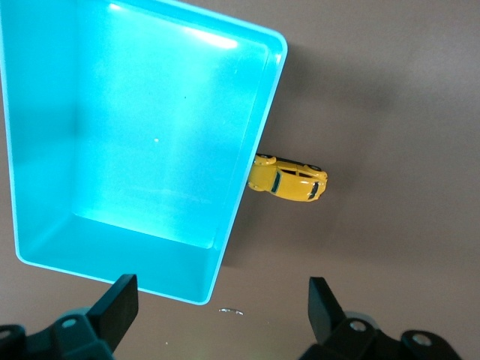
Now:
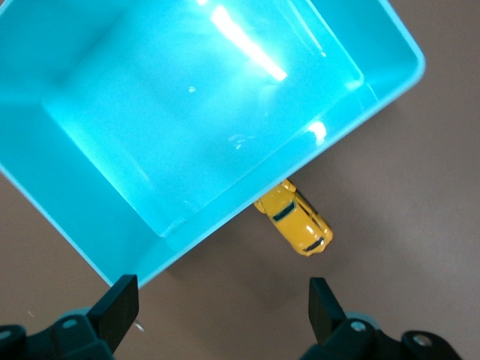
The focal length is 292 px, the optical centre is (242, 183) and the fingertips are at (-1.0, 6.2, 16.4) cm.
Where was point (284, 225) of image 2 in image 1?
[282, 191]
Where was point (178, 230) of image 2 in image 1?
[216, 237]
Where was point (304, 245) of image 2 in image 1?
[309, 193]
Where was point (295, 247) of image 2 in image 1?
[302, 200]
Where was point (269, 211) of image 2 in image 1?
[266, 188]
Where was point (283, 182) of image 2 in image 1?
[262, 161]
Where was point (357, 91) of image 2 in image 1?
[267, 59]
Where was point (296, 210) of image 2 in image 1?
[283, 176]
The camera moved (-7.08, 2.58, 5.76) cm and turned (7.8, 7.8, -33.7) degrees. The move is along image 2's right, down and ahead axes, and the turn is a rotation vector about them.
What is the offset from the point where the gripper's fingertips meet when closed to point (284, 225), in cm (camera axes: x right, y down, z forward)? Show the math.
Same point in image 1: (282, 191)
Lens distortion: small
Without the rotation = (282, 191) rotated by (-7.8, -7.8, 33.7) degrees = (222, 239)
Disparity in x = 222 - 284 = -62 px
Pixels from centre = 222 - 242 = -20 px
Depth = (focal length * move right - pixels from centre * move ahead) / disparity = (292 * (-7.08) - (-20) * 5.76) / (-62) = (-2067.36 - (-115.2)) / (-62) = -1952.16 / (-62) = 31.5 cm
Right of the camera = (x - centre x) * depth / focal length = (284 - 242) * 31.5 / 292 = 4.5 cm
Down from the camera = (y - centre y) * depth / focal length = (225 - 183) * 31.5 / 292 = 4.5 cm
Offset = (right, down, depth) - fingertips = (4.5, 4.5, 31.5) - (-1.0, 6.2, 16.4) = (5.5, -1.7, 15.1) cm
Between the fingers? no
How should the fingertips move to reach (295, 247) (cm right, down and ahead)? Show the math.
Same point in image 1: (302, 200)
Lens distortion: small
Without the rotation = (302, 200) rotated by (-7.8, -7.8, 33.7) degrees = (234, 257)
Disparity in x = 234 - 295 = -61 px
Pixels from centre = 234 - 242 = -8 px
Depth = (focal length * move right - pixels from centre * move ahead) / disparity = (292 * (-7.08) - (-8) * 5.76) / (-61) = (-2067.36 - (-46.08)) / (-61) = -2021.28 / (-61) = 33.1 cm
Right of the camera = (x - centre x) * depth / focal length = (295 - 242) * 33.1 / 292 = 6.0 cm
Down from the camera = (y - centre y) * depth / focal length = (247 - 183) * 33.1 / 292 = 7.3 cm
Offset = (right, down, depth) - fingertips = (6.0, 7.3, 33.1) - (-1.0, 6.2, 16.4) = (7.0, 1.1, 16.7) cm
Between the fingers? no
